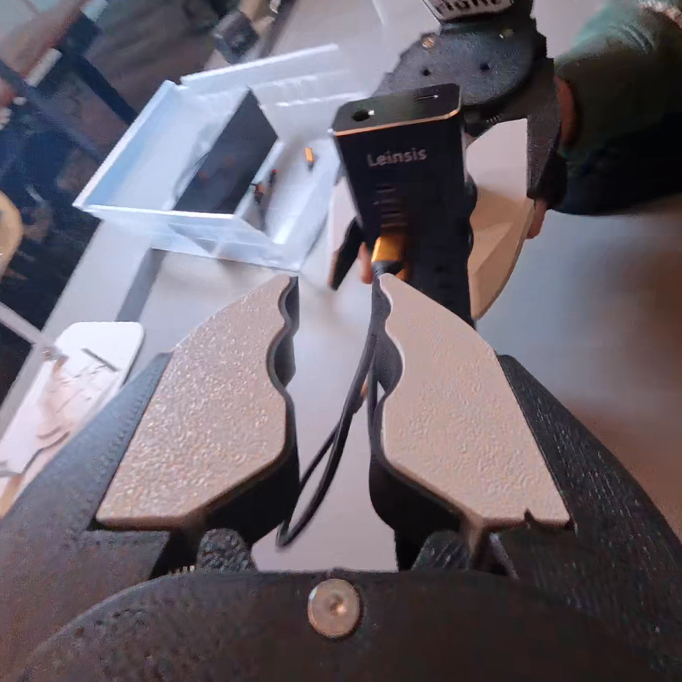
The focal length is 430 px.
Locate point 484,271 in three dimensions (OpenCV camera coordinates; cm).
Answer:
(6.1, -3.1, 18.5)

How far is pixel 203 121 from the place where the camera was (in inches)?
23.22

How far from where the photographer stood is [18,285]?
6.081ft

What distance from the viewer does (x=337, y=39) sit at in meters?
0.67

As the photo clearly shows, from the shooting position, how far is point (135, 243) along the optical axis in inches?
23.79

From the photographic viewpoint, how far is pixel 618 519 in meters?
0.07

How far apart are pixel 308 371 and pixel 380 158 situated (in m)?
0.24

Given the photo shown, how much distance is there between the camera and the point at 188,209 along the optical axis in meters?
0.47

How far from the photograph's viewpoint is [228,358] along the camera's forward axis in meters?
0.09

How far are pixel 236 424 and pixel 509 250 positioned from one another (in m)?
0.15

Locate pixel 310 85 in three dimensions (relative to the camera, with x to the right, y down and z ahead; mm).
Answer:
(-33, -281, 454)

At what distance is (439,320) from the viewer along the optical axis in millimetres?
106

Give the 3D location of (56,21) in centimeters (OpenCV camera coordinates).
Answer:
(-114.2, -128.9, 164.2)

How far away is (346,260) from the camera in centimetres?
22.5
